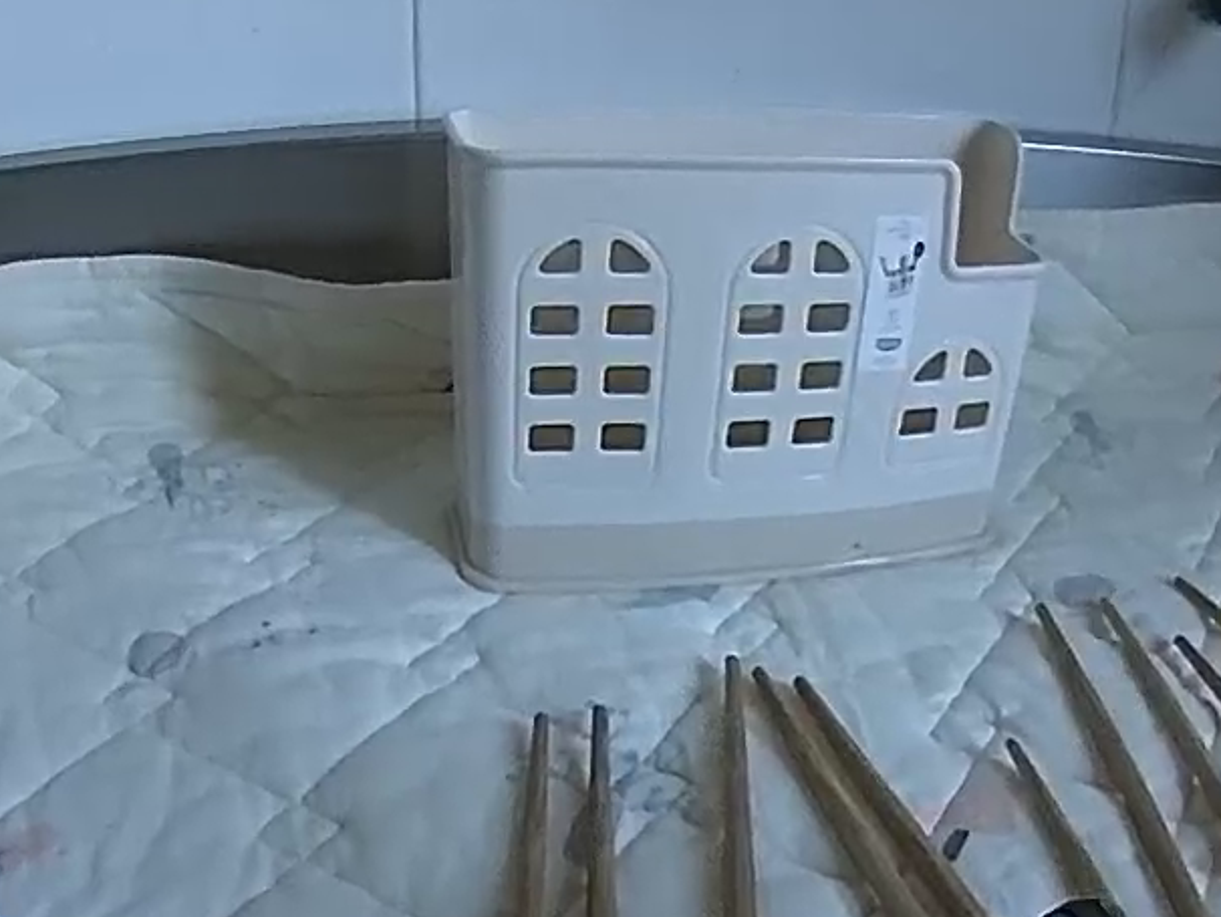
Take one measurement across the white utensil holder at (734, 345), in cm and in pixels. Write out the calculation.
Real size ≈ 15.4 cm
Edge pixels: (745, 115), (745, 575)
Size in the image = 575 - 115 = 460 px
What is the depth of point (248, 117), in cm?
47.8
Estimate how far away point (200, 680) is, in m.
0.359
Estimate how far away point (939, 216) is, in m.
0.353
